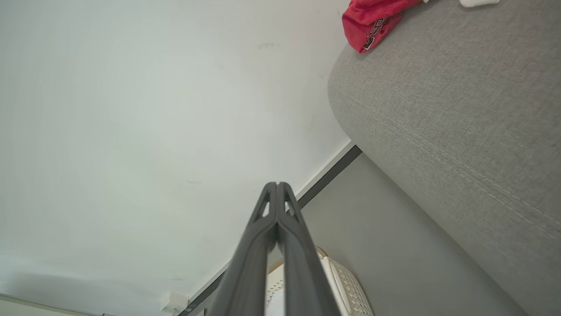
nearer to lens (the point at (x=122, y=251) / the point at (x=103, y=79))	The point at (x=103, y=79).
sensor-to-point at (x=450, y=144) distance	18 centimetres.
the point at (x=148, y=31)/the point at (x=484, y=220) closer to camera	The point at (x=484, y=220).
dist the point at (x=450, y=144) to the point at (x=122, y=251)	98 centimetres.
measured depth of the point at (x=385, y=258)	50 centimetres.
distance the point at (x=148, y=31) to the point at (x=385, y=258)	73 centimetres.
